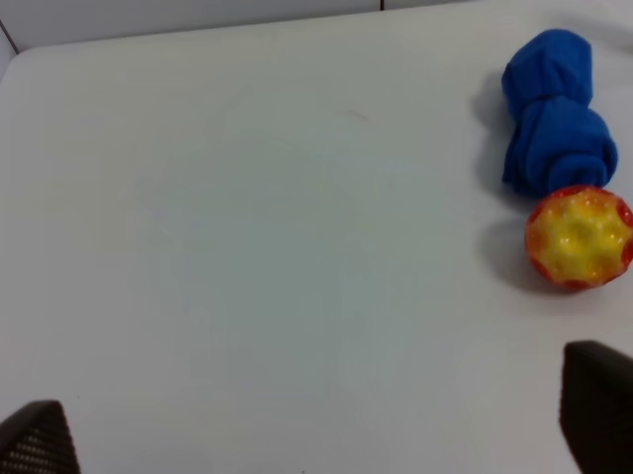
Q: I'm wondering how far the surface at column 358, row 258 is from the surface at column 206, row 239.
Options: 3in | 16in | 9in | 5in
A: 5in
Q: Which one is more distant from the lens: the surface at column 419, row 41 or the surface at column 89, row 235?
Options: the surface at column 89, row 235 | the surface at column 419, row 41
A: the surface at column 419, row 41
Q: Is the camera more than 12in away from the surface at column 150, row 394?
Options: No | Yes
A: Yes
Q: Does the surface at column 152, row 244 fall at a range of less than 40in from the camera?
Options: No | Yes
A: Yes
